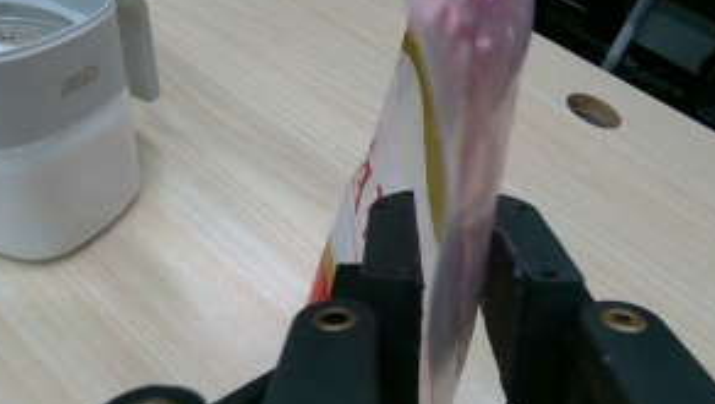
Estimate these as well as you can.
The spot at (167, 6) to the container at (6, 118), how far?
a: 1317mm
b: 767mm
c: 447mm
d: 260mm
d: 260mm
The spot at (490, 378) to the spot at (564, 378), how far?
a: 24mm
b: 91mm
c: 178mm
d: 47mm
c: 178mm
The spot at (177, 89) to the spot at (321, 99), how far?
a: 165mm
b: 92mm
b: 92mm
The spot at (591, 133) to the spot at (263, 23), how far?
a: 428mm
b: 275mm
b: 275mm
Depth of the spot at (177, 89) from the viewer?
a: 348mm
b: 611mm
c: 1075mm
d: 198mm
a: 348mm
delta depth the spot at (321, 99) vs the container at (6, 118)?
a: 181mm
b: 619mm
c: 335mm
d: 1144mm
a: 181mm
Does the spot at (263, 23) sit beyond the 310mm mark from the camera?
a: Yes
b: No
a: Yes
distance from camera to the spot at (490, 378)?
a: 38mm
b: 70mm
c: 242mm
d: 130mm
c: 242mm
